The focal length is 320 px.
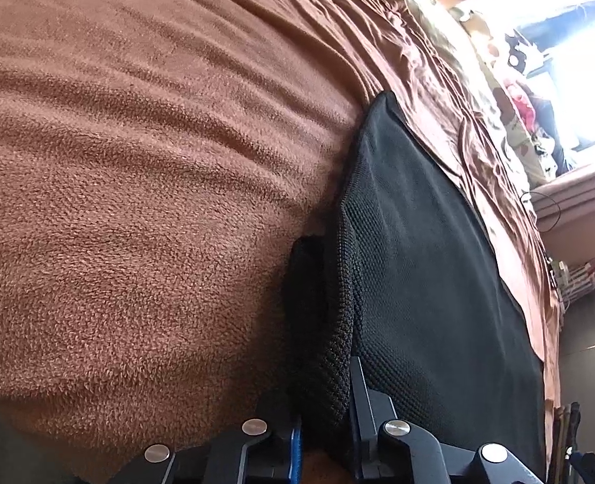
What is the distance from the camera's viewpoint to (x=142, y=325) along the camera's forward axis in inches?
3.44

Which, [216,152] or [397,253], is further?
[397,253]

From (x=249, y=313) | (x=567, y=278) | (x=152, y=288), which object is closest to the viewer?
(x=152, y=288)

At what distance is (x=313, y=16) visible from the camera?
0.324 m

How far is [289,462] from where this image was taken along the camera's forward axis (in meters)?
0.063

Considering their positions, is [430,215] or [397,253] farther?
[430,215]

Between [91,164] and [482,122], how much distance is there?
942 mm

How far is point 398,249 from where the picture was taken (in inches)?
7.17

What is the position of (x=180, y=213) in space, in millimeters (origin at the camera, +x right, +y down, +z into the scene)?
(-43, -11, 112)

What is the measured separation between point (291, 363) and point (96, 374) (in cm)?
7.3

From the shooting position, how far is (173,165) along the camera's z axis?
11.6 centimetres

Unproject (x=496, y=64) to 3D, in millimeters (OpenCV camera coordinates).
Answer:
(1073, -1051, 1334)

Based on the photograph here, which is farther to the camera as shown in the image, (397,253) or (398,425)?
(397,253)

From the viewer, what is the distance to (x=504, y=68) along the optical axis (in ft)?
4.465

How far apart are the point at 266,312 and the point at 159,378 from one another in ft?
0.165

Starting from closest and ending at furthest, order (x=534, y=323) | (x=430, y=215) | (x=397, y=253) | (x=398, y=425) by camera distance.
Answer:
(x=398, y=425) < (x=397, y=253) < (x=430, y=215) < (x=534, y=323)

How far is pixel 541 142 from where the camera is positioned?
1.354 m

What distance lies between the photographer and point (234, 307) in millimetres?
113

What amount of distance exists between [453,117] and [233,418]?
2.196ft

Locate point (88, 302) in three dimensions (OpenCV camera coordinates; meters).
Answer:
(-0.062, 0.016, 0.078)

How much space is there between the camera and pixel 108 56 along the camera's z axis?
111 millimetres

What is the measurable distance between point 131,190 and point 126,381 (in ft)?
0.210

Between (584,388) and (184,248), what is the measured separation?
78.85 inches
